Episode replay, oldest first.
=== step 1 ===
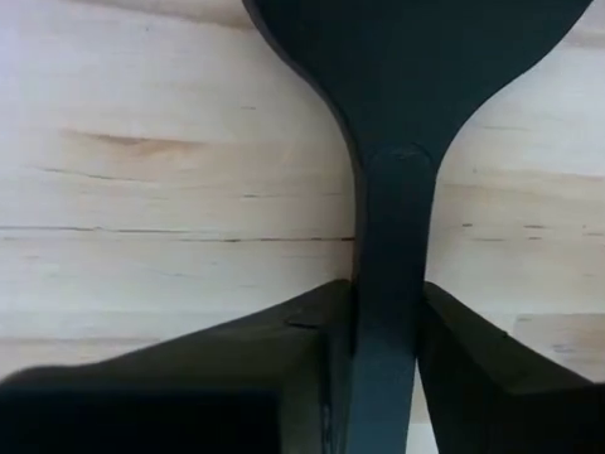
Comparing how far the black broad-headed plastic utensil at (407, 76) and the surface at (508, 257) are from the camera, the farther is the surface at (508, 257).
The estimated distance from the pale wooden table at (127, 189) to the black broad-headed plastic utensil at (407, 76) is 63 millimetres.
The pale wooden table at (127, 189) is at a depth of 91 millimetres.
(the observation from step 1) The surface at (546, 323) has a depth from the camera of 115 millimetres.
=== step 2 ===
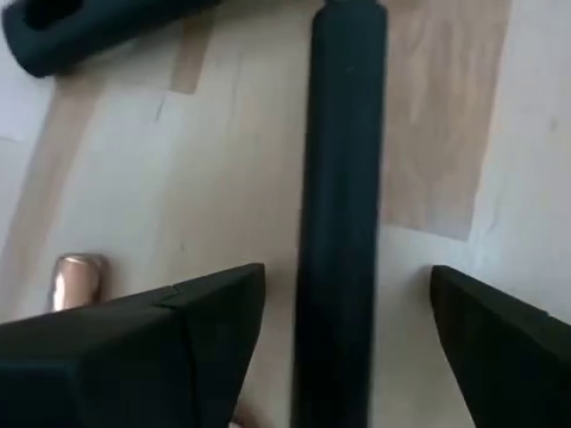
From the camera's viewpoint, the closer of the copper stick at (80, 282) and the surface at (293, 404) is the surface at (293, 404).
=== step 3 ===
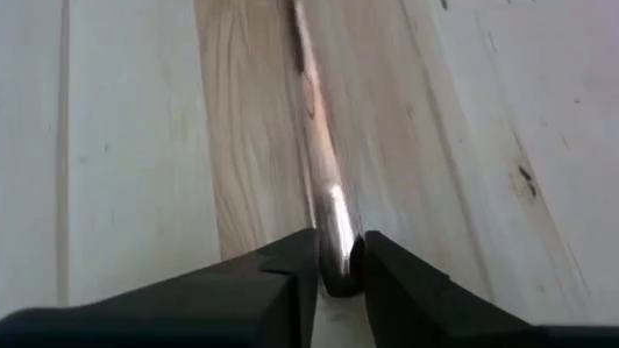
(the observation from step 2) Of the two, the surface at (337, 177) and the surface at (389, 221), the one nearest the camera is the surface at (337, 177).
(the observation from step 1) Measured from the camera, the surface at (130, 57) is 81 millimetres away.
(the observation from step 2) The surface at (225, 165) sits 110 millimetres from the camera.
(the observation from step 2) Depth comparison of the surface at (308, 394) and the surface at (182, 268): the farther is the surface at (182, 268).
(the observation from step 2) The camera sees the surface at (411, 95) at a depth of 108 millimetres.
